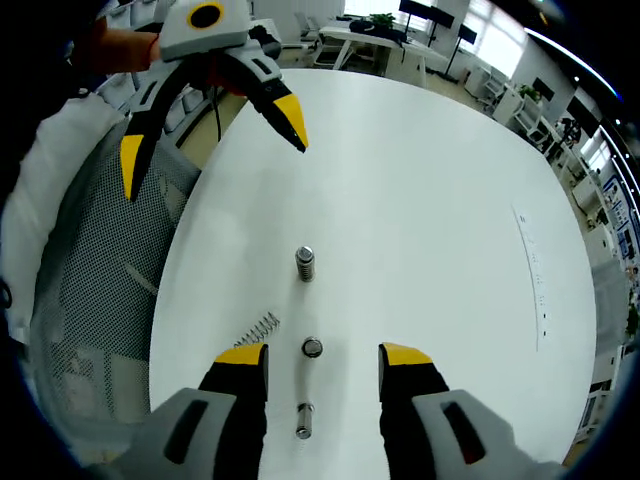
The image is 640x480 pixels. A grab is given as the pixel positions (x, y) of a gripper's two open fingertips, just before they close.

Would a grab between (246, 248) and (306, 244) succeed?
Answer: No

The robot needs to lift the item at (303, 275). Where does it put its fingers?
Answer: [[286, 268], [325, 265]]

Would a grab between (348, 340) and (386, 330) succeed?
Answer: No

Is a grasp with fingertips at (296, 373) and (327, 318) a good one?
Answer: Yes

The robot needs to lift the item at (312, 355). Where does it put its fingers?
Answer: [[291, 348], [332, 344]]

